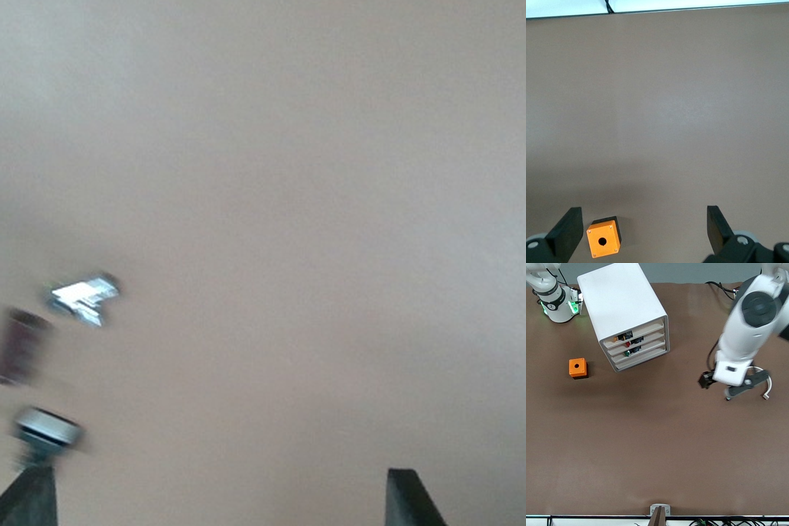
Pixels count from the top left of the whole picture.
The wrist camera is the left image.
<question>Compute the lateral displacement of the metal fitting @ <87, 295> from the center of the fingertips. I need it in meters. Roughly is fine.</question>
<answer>Left 0.14 m</answer>
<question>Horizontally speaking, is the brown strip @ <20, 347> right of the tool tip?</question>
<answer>No</answer>
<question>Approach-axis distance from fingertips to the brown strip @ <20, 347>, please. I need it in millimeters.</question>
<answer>Approx. 316 mm</answer>
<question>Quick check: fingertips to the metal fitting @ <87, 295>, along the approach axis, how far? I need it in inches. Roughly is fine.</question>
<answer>Approx. 13 in</answer>
